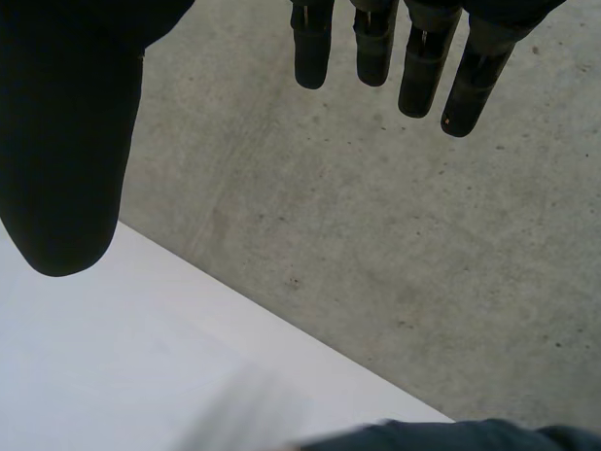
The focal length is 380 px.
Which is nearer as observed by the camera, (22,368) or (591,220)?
(22,368)

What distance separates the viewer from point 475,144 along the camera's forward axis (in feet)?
2.034

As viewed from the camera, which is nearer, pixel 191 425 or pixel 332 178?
pixel 191 425

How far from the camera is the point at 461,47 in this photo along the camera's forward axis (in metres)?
0.601

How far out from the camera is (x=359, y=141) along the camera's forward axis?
0.658 metres

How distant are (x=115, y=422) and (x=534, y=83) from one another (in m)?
0.713

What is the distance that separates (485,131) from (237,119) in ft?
1.390

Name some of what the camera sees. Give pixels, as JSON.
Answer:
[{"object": "dark sleeve", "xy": [456, 440]}]

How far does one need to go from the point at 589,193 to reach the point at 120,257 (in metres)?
0.767

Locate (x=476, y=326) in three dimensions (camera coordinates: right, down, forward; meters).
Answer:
(0.302, 0.173, 0.660)

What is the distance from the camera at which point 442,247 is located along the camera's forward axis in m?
0.653

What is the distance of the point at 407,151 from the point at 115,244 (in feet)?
1.763

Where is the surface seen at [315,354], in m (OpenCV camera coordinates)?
(0.026, 0.222, 0.665)

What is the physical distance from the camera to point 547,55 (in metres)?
0.580

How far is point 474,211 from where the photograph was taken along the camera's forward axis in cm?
63.5

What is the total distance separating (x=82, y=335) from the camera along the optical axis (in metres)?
0.440

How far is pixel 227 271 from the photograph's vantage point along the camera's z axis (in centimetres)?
74.4
